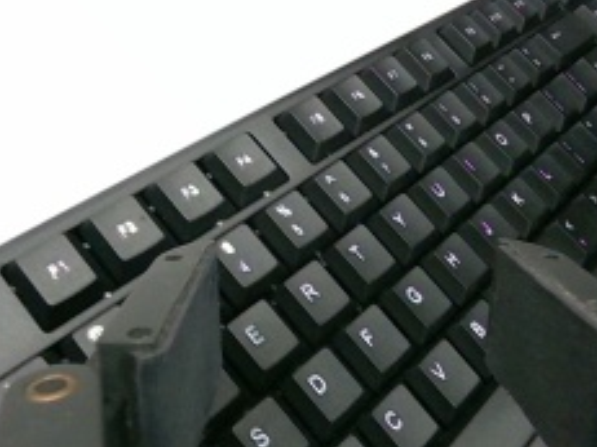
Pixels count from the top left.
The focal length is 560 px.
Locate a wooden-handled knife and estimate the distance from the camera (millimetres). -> not visible
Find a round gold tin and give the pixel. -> not found
Give an estimate of the distance between the letter keys at x=370, y=370 and pixel x=27, y=135. I need it in millimetres. Digits only. -> 120
